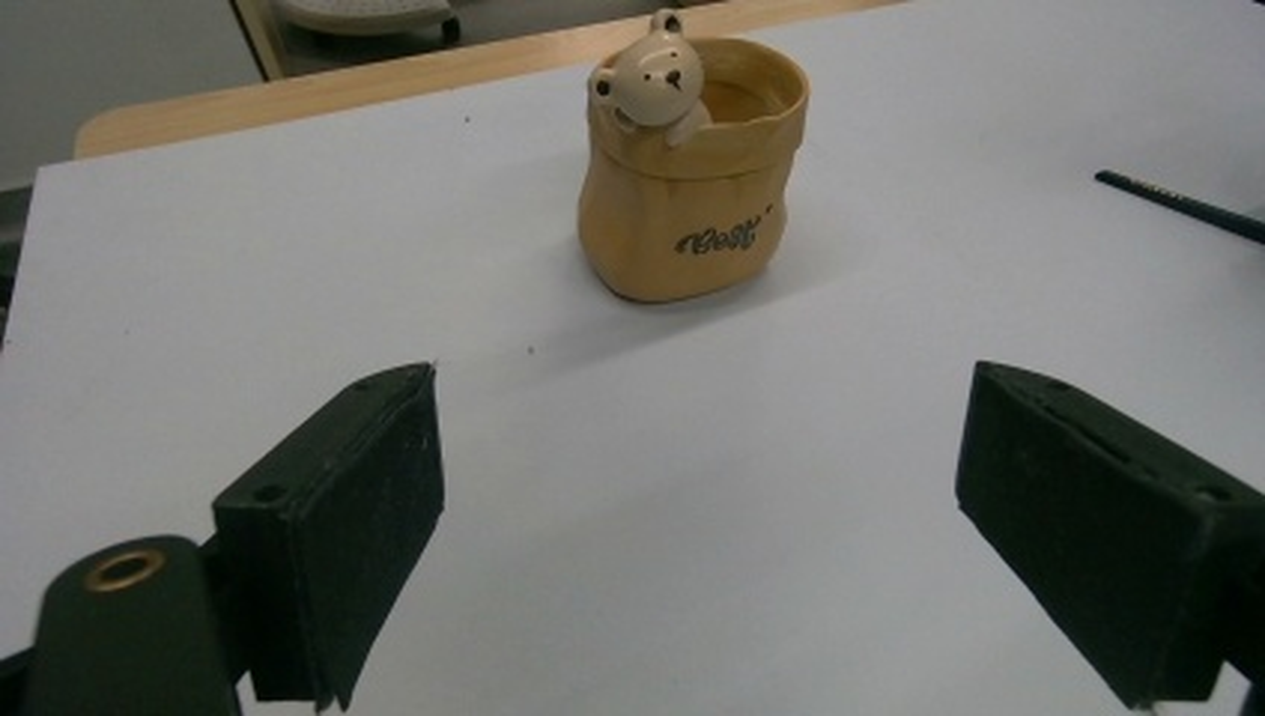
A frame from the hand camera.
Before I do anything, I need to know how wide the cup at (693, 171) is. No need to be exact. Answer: about 74 millimetres
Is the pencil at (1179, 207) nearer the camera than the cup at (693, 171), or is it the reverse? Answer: the cup
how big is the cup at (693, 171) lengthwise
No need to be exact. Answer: about 104 millimetres
